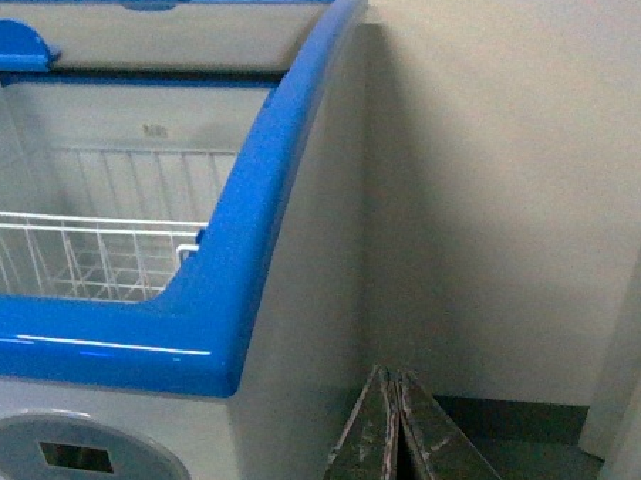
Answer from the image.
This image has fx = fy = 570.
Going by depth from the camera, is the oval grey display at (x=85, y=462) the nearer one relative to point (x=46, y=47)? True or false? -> true
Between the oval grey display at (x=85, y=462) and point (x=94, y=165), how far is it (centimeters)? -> 60.1 cm
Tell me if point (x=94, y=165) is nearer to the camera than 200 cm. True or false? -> true
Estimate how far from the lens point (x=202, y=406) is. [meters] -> 0.249 m
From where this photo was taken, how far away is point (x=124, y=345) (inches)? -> 9.5 in
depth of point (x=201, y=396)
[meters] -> 0.246 m
